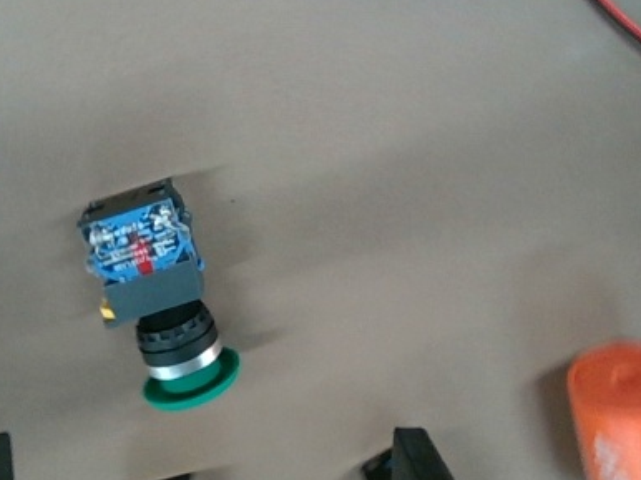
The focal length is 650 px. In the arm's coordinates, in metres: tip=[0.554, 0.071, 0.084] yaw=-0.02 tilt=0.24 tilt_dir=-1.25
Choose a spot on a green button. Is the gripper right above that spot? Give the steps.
Green button: at (158, 293)
Spot straight below the gripper: (202, 315)
Error right in the image: about -0.014 m
Error up in the image: about 0.012 m
Image right, in the arm's axes = (cos(yaw), sin(yaw)) = (cos(-0.02), sin(-0.02)) = (1.000, -0.020)
Image up, in the arm's axes = (-sin(yaw), cos(yaw)) = (0.020, 1.000)
Move = error right * image right + error up * image up = -0.014 * (1.000, -0.020) + 0.012 * (0.020, 1.000) = (-0.014, 0.012) m
Target = tip + move = (0.554, 0.071) + (-0.014, 0.012) = (0.540, 0.083) m
Distance to move = sqrt((-0.014)^2 + 0.012^2) = 0.018 m
Lined up (within 0.02 m)? 0.018 < 0.02, so yes
